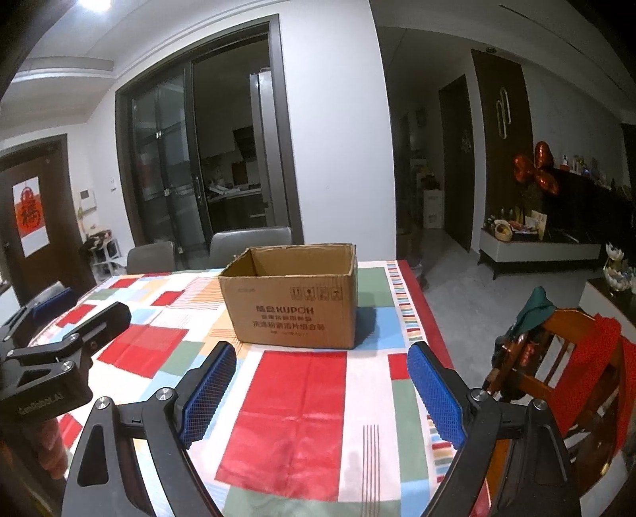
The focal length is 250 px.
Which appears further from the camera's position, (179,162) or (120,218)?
(120,218)

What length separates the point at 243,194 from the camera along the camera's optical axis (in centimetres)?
339.5

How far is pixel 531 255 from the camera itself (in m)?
1.72

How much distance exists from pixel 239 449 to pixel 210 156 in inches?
161.53

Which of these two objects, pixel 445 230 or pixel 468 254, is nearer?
pixel 468 254

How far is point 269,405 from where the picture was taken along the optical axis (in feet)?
1.08

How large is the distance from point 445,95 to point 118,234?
4111mm

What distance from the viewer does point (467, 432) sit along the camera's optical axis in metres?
0.06

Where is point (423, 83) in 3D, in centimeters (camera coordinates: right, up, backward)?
(147.3, 276.5, -253.7)

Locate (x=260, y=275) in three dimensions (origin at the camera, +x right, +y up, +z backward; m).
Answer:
(-0.139, -0.002, -0.549)

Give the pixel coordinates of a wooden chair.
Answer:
(557,357)

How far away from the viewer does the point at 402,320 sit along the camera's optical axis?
0.48 metres

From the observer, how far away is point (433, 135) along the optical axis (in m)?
2.96

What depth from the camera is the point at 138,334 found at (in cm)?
50.4

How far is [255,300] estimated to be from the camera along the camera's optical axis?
405mm

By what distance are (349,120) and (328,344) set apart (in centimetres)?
129.1

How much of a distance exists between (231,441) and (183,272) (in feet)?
2.52

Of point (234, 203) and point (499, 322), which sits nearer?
point (499, 322)
